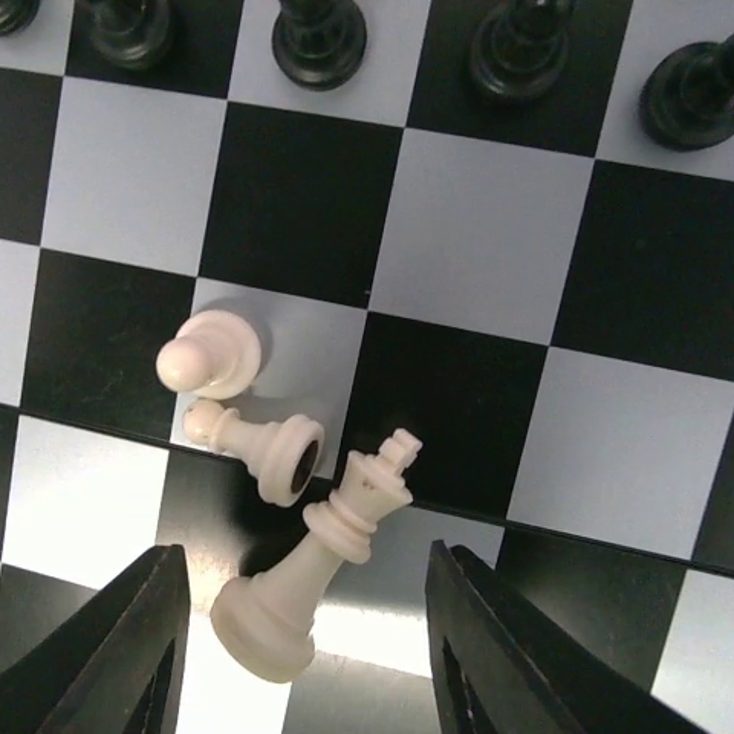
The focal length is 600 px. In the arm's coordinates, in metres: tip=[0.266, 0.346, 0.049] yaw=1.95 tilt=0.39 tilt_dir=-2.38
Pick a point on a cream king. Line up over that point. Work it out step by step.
Cream king: pixel (308, 589)
Where the gripper would land: (311, 567)
Offset right in the image ~ -0.001 m
Offset up in the image ~ -0.004 m
Image right, in the arm's axes = (cos(yaw), sin(yaw)) = (cos(1.95), sin(1.95)) = (-0.370, 0.929)
Image up, in the arm's axes = (-sin(yaw), cos(yaw)) = (-0.929, -0.370)
Move = offset right * image right + offset up * image up = -0.001 * (-0.370, 0.929) + (-0.004) * (-0.929, -0.370) = (0.004, 0.001) m
Target = tip + move = (0.266, 0.346) + (0.004, 0.001) = (0.270, 0.347) m
Distance to move = sqrt(0.004**2 + 0.001**2) = 0.004 m
Lined up to begin with (within 0.02 m)? 0.004 < 0.02, so yes
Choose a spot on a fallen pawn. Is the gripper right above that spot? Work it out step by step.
Fallen pawn: pixel (262, 444)
Where the gripper would land: (311, 567)
Offset right in the image ~ -0.009 m
Offset up in the image ~ 0.022 m
Image right, in the arm's axes = (cos(yaw), sin(yaw)) = (cos(1.95), sin(1.95)) = (-0.370, 0.929)
Image up, in the arm's axes = (-sin(yaw), cos(yaw)) = (-0.929, -0.370)
Move = offset right * image right + offset up * image up = -0.009 * (-0.370, 0.929) + 0.022 * (-0.929, -0.370) = (-0.017, -0.017) m
Target = tip + move = (0.266, 0.346) + (-0.017, -0.017) = (0.249, 0.329) m
Distance to move = sqrt((-0.017)**2 + (-0.017)**2) = 0.024 m
Lined up (within 0.02 m)? 0.024 >= 0.02, so no
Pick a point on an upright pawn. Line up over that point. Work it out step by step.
Upright pawn: pixel (207, 355)
Where the gripper would land: (311, 567)
Offset right in the image ~ -0.015 m
Offset up in the image ~ 0.036 m
Image right, in the arm's axes = (cos(yaw), sin(yaw)) = (cos(1.95), sin(1.95)) = (-0.370, 0.929)
Image up, in the arm's axes = (-sin(yaw), cos(yaw)) = (-0.929, -0.370)
Move = offset right * image right + offset up * image up = -0.015 * (-0.370, 0.929) + 0.036 * (-0.929, -0.370) = (-0.028, -0.027) m
Target = tip + move = (0.266, 0.346) + (-0.028, -0.027) = (0.238, 0.319) m
Distance to move = sqrt((-0.028)**2 + (-0.027)**2) = 0.039 m
Lined up to begin with (within 0.02 m)? 0.039 >= 0.02, so no
